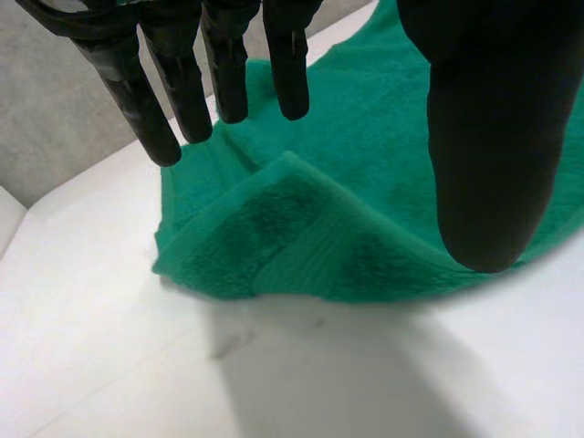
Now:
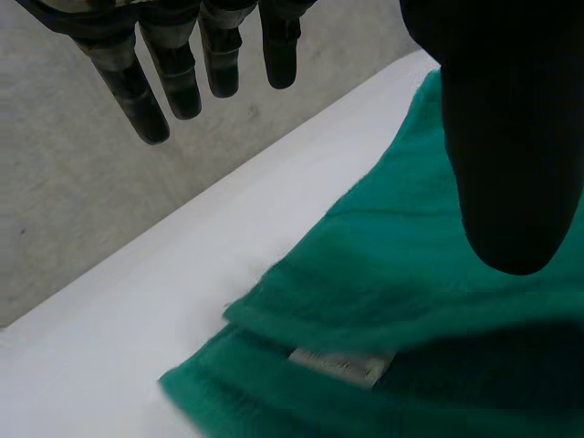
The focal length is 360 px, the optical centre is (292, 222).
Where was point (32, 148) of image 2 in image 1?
out of view
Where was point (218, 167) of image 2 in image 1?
[324, 16]
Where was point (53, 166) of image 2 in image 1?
out of view
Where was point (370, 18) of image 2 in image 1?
out of view
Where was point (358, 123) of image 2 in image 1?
out of view
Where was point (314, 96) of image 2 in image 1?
out of view
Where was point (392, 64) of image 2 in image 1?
out of view
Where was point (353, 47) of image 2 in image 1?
out of view
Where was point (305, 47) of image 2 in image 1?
out of view
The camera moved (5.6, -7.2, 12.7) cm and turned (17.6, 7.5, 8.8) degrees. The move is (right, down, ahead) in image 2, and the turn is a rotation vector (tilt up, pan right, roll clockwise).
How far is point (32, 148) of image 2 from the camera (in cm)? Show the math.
Match in image 1: out of view, so can't triangulate
Depth ≈ 50.5 cm
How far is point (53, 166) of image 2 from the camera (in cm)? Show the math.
Match in image 1: out of view, so can't triangulate
Depth ≈ 52.0 cm
